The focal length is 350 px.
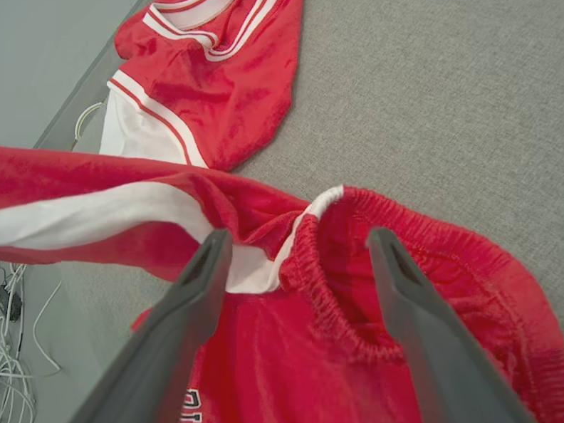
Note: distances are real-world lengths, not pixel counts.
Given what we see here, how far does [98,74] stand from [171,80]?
2.796 feet

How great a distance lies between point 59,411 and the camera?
79.3 cm

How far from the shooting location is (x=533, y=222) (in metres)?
0.145

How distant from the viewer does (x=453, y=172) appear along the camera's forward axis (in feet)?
0.546

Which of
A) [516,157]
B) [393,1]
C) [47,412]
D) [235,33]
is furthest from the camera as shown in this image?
[47,412]

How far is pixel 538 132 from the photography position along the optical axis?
0.507 feet

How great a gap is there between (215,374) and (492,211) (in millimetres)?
155

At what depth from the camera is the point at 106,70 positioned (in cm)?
92.2

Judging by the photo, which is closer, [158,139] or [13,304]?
[158,139]

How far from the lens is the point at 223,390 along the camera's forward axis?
18.2 cm

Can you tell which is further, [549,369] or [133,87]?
[133,87]

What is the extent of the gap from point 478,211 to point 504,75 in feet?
0.237

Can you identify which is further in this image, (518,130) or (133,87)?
(133,87)

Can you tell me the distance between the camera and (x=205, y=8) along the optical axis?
0.941 ft

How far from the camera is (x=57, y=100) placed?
93.8 cm

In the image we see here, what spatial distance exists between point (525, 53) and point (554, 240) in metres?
0.095

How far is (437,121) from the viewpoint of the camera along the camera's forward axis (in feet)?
0.583

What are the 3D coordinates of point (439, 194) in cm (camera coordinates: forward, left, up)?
(16.6, -7.5, 0.8)

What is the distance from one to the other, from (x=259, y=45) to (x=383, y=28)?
0.085m

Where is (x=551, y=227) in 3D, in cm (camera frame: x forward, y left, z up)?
(14.2, -11.2, -0.7)

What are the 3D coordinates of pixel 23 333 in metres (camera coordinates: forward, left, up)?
(0.909, 0.668, -0.316)

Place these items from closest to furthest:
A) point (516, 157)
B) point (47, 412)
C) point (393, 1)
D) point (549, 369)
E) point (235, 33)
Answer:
point (549, 369) → point (516, 157) → point (393, 1) → point (235, 33) → point (47, 412)

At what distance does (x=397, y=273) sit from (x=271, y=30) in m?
0.221
